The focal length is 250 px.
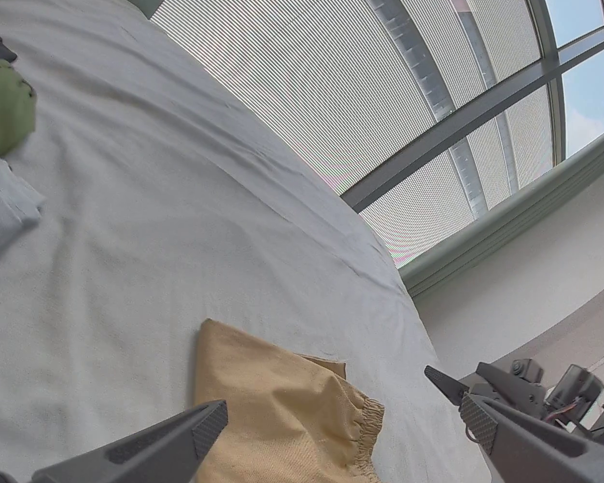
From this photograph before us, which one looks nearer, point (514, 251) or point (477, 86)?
point (477, 86)

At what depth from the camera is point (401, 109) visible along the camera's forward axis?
1.21 metres

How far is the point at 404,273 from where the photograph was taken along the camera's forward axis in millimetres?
1727

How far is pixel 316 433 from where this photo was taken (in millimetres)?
226

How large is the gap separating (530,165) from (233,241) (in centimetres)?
210.9

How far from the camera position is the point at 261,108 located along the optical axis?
1.12 metres

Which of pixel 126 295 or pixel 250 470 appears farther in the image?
pixel 126 295

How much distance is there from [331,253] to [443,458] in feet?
2.00

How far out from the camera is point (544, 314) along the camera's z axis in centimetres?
121.9

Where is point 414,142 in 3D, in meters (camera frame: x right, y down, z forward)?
(0.629, -0.592, 1.320)

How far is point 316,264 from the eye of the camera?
21.60 inches

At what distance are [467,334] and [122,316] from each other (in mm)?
2055

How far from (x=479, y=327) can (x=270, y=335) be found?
189.2 centimetres

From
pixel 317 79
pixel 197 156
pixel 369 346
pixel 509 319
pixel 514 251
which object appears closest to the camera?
pixel 197 156

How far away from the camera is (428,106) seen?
1198 millimetres

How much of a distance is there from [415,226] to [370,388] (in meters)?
1.41

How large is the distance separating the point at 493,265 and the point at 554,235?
0.59 m

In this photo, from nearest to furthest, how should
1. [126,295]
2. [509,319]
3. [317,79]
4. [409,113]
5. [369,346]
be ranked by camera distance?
[126,295]
[369,346]
[317,79]
[409,113]
[509,319]

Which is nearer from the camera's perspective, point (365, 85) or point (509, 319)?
point (365, 85)

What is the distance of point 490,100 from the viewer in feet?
3.58

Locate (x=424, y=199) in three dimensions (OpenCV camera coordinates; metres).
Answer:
(0.760, -0.284, 1.466)

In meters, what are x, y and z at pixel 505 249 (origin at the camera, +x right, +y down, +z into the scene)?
(1.648, 0.013, 1.646)

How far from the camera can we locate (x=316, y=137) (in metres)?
1.26
